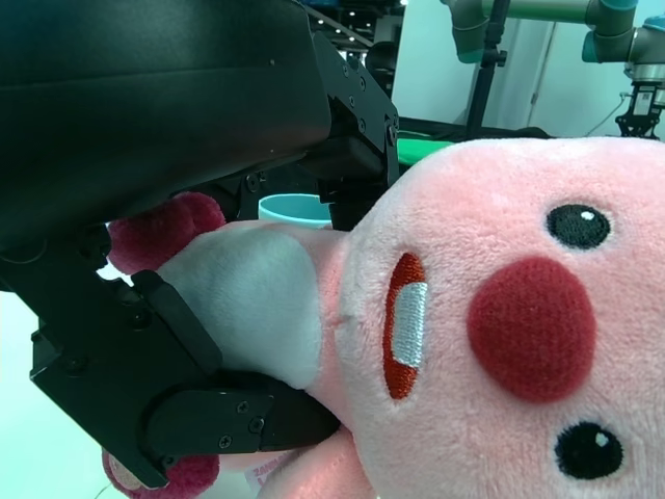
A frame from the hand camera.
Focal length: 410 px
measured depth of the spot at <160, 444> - 7.8 cm
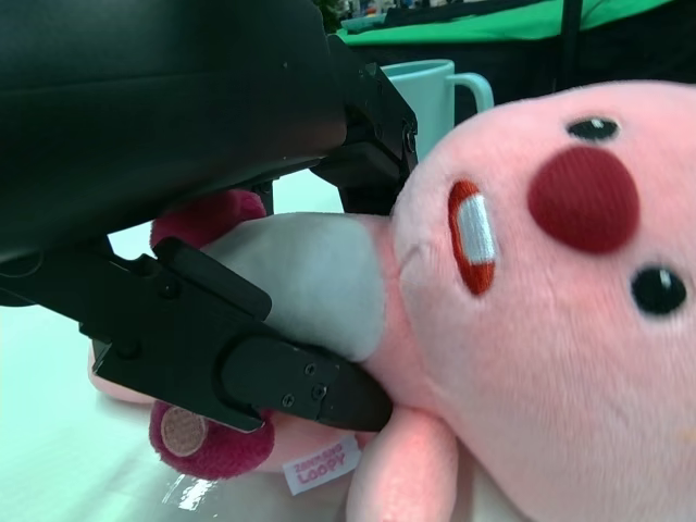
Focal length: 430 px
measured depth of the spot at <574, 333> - 7.3 cm
